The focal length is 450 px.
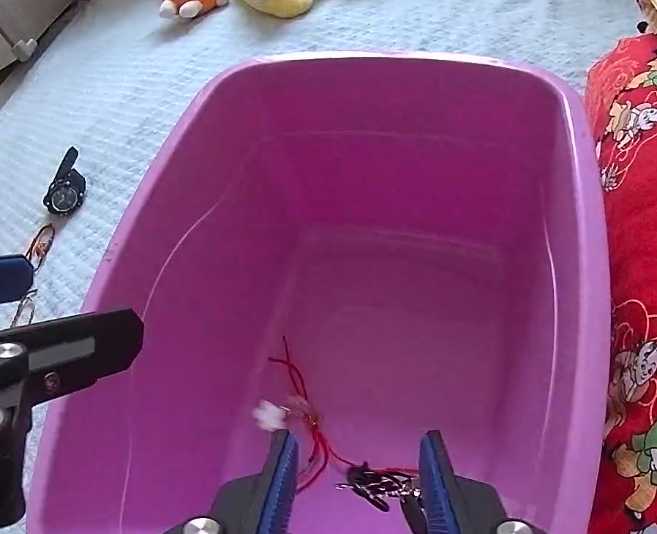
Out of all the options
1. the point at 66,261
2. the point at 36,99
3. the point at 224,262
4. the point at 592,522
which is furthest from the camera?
the point at 36,99

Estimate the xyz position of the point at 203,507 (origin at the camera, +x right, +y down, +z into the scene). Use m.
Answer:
(-0.103, 0.185, 0.308)

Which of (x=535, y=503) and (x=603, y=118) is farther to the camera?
(x=603, y=118)

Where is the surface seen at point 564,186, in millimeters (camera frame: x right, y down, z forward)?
(125, -48, 217)

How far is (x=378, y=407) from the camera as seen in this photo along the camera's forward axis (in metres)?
0.344

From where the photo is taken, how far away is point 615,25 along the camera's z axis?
0.525 metres

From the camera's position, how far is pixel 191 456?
0.987 ft

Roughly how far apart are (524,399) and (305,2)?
2.250ft

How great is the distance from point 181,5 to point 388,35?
420mm

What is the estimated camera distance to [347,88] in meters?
0.296

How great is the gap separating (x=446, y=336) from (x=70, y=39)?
1.201 meters

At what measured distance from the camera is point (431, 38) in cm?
56.3

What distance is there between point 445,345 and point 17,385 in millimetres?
328

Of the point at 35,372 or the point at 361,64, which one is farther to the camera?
the point at 361,64

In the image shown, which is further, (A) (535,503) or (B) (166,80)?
(B) (166,80)

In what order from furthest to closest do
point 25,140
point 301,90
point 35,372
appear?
point 25,140 > point 301,90 > point 35,372

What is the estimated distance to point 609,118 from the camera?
27.4 cm

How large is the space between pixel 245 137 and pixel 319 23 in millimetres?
423

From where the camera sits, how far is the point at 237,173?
335 mm

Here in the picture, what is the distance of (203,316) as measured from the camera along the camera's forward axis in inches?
12.44

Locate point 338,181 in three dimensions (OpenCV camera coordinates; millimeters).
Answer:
(8, -73, 377)

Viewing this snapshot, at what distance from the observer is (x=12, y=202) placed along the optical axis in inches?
25.12

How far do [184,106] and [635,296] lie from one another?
2.009ft
